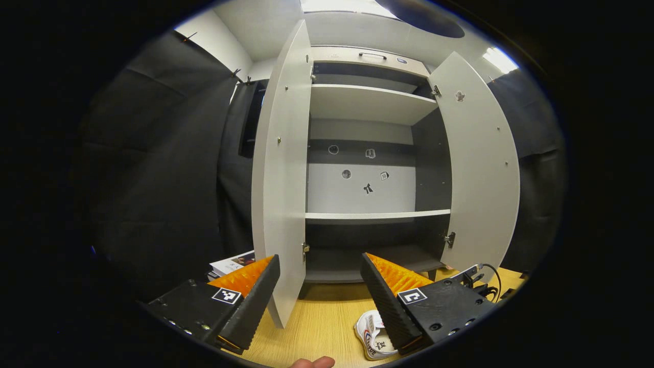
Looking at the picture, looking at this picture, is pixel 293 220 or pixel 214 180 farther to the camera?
pixel 214 180

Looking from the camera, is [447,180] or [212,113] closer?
[447,180]

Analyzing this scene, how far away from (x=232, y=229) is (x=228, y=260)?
0.400m

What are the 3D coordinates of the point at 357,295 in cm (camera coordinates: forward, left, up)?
(39.4, -10.1, -38.5)

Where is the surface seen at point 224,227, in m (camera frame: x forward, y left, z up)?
(0.788, 0.585, -0.267)

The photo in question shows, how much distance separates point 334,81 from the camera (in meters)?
0.560

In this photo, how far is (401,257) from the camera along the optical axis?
447 mm

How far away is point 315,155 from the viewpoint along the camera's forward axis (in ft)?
2.198

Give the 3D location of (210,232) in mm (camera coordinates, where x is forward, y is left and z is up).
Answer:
(683, 611, -277)

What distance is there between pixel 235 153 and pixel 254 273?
0.909m

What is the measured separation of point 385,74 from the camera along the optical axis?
474 mm

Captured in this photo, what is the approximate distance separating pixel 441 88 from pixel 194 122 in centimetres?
107.4

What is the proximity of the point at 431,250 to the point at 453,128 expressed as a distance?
0.462 m

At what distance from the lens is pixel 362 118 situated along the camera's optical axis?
650 mm

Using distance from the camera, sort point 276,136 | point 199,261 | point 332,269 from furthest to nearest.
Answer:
1. point 199,261
2. point 332,269
3. point 276,136

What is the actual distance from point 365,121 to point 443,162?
15.51 inches

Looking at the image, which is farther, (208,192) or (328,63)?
(208,192)

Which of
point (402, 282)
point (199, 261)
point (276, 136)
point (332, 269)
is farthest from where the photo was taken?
point (199, 261)

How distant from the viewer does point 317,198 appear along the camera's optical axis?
67.2 cm

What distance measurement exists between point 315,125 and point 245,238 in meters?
0.770

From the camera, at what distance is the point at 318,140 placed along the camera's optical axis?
66.9cm

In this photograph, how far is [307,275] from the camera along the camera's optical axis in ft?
1.182

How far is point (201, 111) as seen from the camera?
0.588 meters
